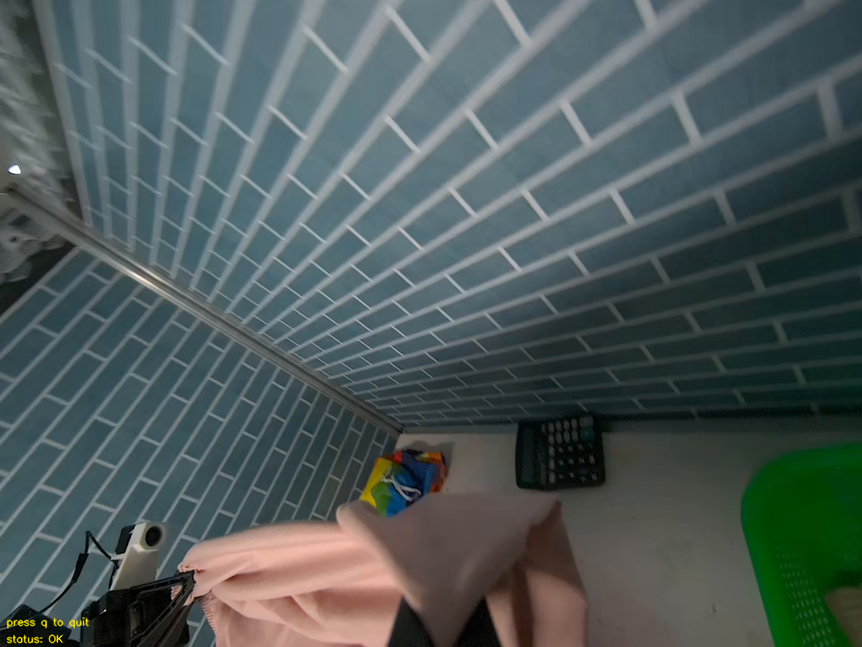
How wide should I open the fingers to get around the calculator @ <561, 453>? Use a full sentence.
In reality, the calculator @ <561, 453> is 152 mm wide.

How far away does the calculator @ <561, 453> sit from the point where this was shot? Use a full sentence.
The calculator @ <561, 453> appears at a camera distance of 625 mm.

